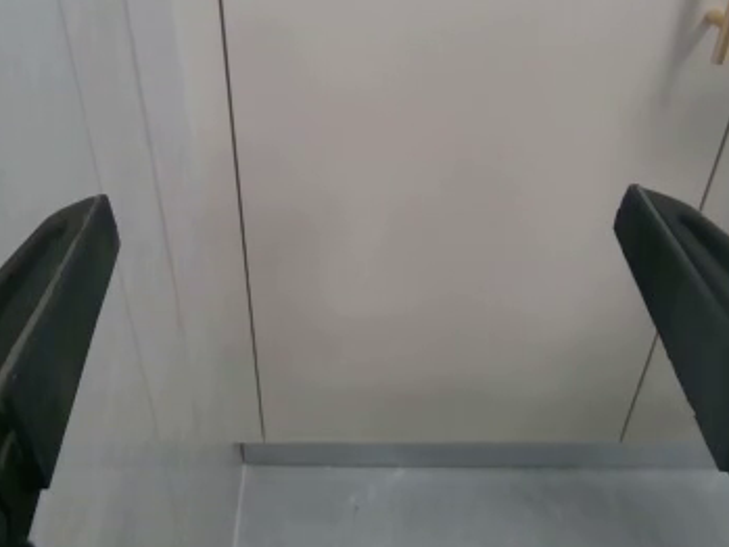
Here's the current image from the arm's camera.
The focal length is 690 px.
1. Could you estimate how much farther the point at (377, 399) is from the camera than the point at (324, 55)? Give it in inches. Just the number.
9.4
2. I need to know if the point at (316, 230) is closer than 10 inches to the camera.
no
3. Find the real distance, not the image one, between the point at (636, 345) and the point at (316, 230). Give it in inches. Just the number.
14.5
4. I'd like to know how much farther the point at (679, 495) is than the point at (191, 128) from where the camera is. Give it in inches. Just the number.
13.2
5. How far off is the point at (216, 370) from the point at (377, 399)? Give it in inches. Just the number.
7.3
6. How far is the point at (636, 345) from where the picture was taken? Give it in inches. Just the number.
28.9
